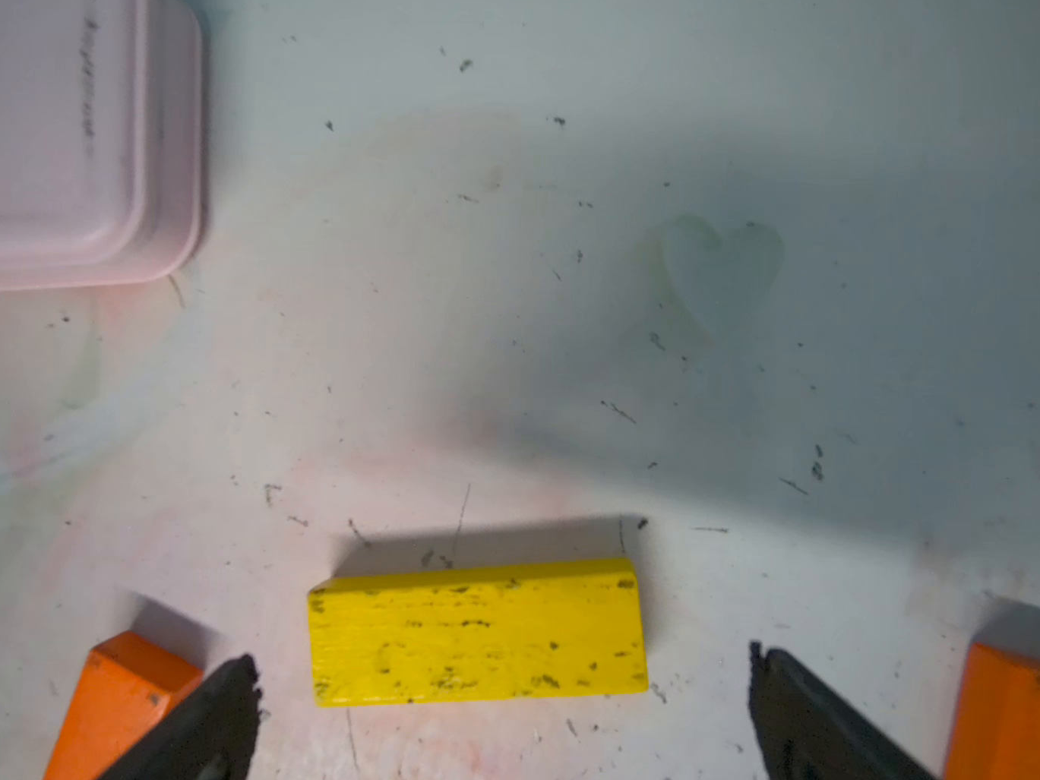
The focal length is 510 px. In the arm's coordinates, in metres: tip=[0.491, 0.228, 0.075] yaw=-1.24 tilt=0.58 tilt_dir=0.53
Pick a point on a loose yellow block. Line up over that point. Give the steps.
Loose yellow block: at (478, 633)
Spot straight below the gripper: (514, 605)
Offset right in the image ≈ -0.010 m
Offset up in the image ≈ -0.007 m
Image right, in the arm's axes = (cos(yaw), sin(yaw)) = (cos(-1.24), sin(-1.24)) = (0.325, -0.946)
Image up, in the arm's axes = (-sin(yaw), cos(yaw)) = (0.946, 0.325)
Move = offset right × image right + offset up × image up = -0.010 × (0.325, -0.946) + (-0.007) × (0.946, 0.325) = (-0.010, 0.007) m
Target = tip + move = (0.491, 0.228) + (-0.010, 0.007) = (0.481, 0.235) m
Distance to move = √((-0.010)² + 0.007²) = 0.012 m
Lined up to begin with (within 0.02 m)? 0.012 < 0.02, so yes
